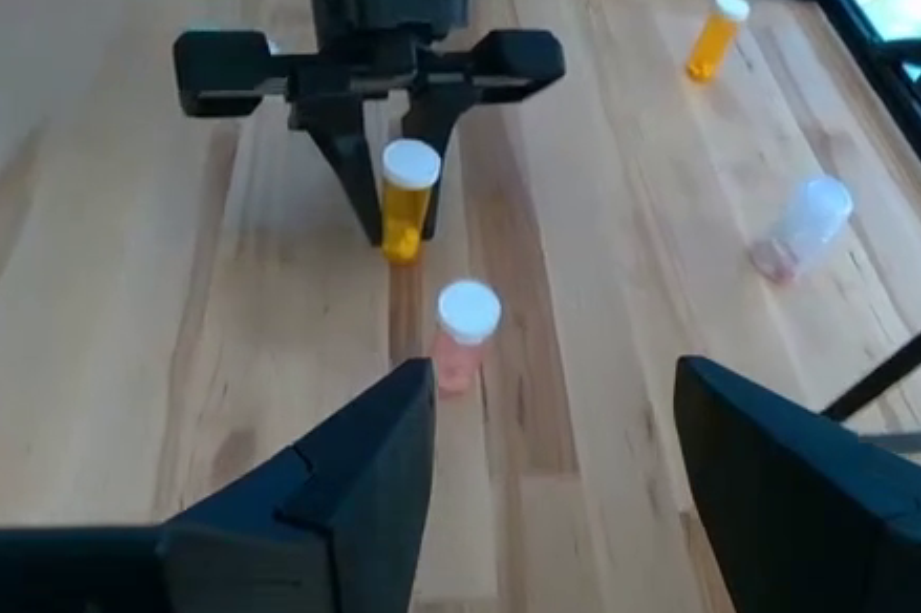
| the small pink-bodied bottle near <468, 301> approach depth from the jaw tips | 16.5 cm |
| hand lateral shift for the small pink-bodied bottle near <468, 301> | Left 2.5 cm |
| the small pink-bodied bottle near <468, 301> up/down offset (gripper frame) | Down 5.8 cm |
